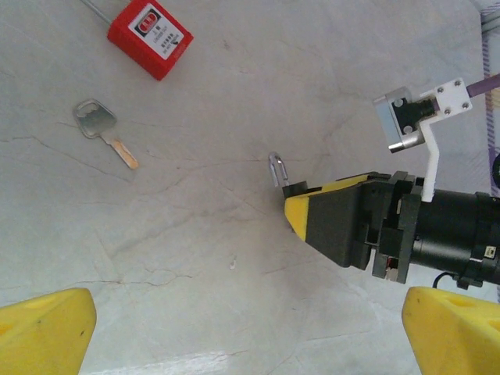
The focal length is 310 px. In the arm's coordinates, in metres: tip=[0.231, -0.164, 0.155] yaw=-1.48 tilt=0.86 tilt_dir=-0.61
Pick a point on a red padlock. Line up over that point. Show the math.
Red padlock: at (144, 30)
Spot straight below the gripper: (122, 270)
Error right in the image ≈ -0.001 m
Error up in the image ≈ 0.159 m
Image right, in the arm's axes = (cos(yaw), sin(yaw)) = (cos(-1.48), sin(-1.48)) = (0.091, -0.996)
Image up, in the arm's axes = (-sin(yaw), cos(yaw)) = (0.996, 0.091)
Move = error right × image right + error up × image up = -0.001 × (0.091, -0.996) + 0.159 × (0.996, 0.091) = (0.158, 0.015) m
Target = tip + move = (0.231, -0.164) + (0.158, 0.015) = (0.389, -0.149) m
Length of the move = √(0.158² + 0.015²) = 0.159 m
Lined up before moving (within 0.02 m)? 0.159 ≥ 0.02, so no
